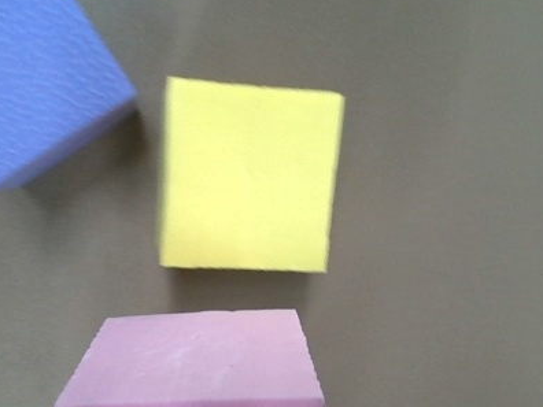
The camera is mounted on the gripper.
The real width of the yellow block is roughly 0.058 metres.
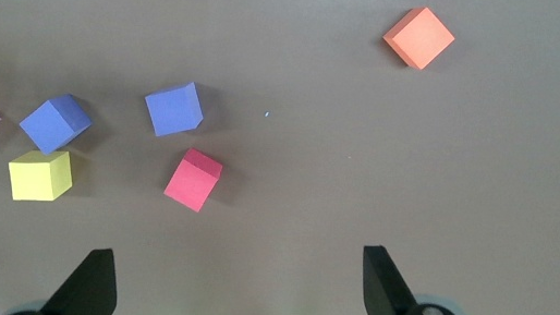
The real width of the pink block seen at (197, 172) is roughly 0.059 metres.
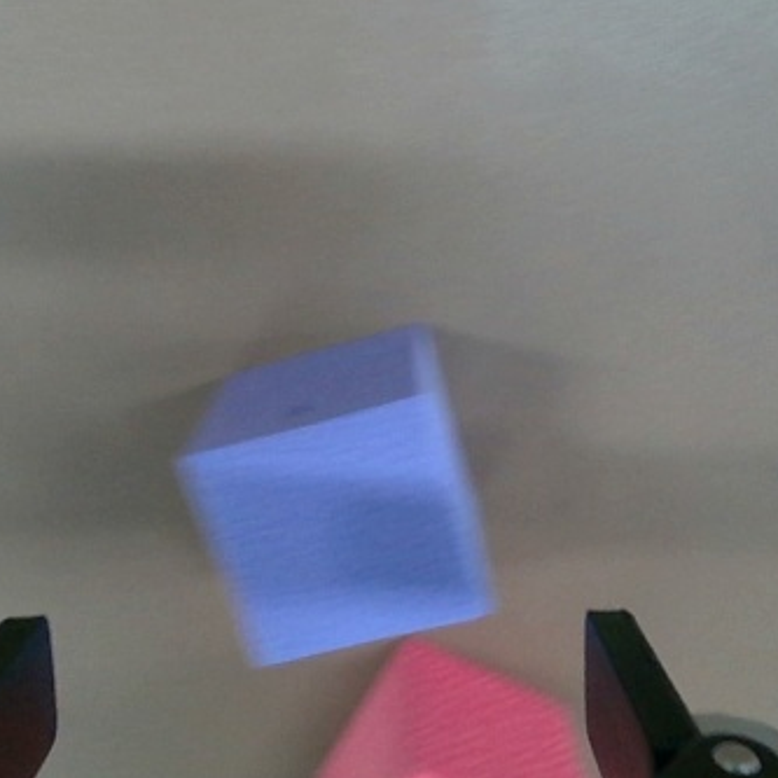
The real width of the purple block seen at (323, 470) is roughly 0.064 metres.
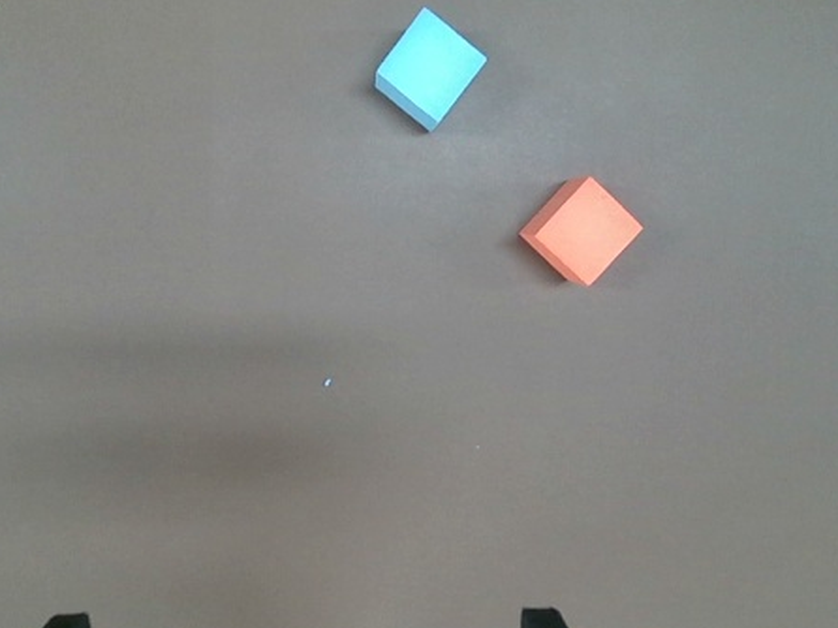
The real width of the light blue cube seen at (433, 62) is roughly 0.060 metres.
